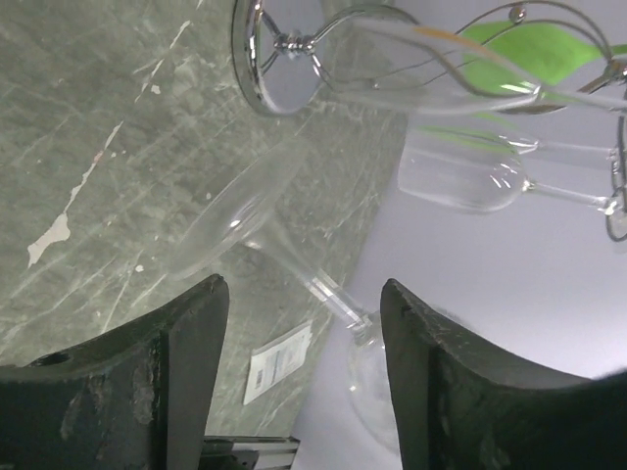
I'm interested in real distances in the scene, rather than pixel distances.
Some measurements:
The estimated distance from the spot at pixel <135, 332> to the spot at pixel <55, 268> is 9.0 inches.
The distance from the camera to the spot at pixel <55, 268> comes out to 11.1 inches.
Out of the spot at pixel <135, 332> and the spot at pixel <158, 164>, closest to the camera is the spot at pixel <135, 332>.
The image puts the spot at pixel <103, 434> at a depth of 2.6 inches.
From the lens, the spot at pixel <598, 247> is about 30.8 inches away.
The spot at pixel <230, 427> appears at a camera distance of 21.6 inches.
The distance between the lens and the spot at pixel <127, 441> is 2.9 inches.
